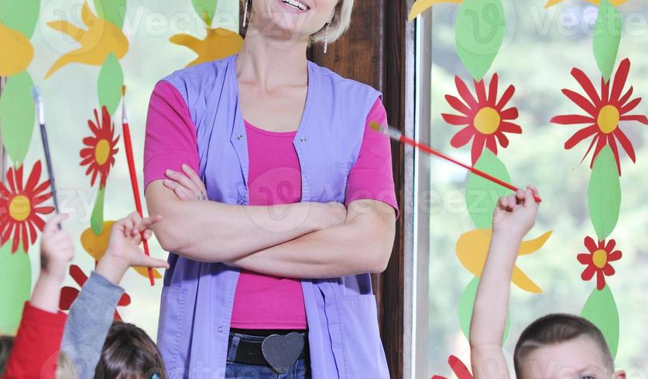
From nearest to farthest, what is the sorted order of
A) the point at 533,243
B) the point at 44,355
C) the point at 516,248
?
the point at 44,355 < the point at 516,248 < the point at 533,243

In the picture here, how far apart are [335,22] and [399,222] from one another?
1.91ft

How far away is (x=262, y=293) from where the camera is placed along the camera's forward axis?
251 cm

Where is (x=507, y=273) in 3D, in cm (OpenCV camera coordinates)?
(32, 15, 238)

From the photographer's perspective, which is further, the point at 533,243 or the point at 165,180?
the point at 533,243

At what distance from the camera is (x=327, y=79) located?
8.93ft

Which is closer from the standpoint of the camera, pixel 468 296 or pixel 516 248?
pixel 516 248

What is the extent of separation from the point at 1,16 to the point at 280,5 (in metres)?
1.07

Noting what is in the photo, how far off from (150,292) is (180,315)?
2.25ft

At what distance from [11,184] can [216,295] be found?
107cm

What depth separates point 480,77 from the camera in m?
3.17

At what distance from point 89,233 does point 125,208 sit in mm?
111

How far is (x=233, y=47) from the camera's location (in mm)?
3243

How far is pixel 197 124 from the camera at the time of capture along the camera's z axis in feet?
8.61

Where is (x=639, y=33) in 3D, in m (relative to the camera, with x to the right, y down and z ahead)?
(0.71, -0.35, 3.12)

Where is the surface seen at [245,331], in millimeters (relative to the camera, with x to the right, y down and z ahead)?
(-148, 267, 2510)

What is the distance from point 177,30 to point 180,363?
1.06 m

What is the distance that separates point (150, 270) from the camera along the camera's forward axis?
3.20 metres

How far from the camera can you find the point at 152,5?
131 inches

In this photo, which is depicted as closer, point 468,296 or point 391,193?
point 391,193

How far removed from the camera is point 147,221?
229cm

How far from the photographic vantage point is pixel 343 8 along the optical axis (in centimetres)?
274

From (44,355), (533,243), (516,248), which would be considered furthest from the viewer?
(533,243)
